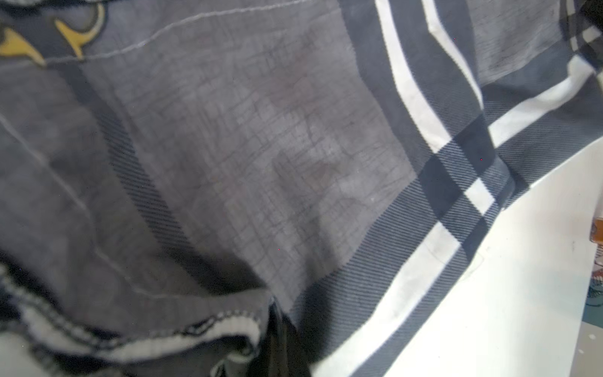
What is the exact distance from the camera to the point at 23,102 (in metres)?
0.064

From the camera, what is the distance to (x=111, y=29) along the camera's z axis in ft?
0.242

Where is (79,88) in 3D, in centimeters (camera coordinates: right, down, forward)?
(-6.7, -2.8, 7.1)

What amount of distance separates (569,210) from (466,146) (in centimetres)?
38.5

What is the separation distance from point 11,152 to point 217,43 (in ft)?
0.223

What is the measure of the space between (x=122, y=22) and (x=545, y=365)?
0.610 metres

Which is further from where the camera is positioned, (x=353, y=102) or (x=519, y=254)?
(x=519, y=254)

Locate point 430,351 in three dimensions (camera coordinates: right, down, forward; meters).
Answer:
(0.098, 0.118, 0.204)

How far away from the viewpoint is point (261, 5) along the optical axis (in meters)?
0.093

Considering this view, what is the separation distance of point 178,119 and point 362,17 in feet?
0.301

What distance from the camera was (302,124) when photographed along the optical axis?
102 mm

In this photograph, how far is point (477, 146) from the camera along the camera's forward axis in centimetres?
16.1

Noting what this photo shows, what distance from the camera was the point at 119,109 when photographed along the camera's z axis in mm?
77

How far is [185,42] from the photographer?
83 millimetres

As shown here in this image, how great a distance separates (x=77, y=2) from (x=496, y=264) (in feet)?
1.131

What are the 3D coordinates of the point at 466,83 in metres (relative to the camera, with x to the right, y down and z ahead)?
(0.098, -0.059, 0.161)

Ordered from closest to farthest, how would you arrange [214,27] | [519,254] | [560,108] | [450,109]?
[214,27], [450,109], [560,108], [519,254]

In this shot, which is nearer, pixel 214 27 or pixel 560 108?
pixel 214 27

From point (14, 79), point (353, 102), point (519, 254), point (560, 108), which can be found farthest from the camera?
point (519, 254)

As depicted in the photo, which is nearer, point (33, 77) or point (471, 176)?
point (33, 77)

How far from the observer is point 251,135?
0.094 m

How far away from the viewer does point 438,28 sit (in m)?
0.149

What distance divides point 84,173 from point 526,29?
26.5cm
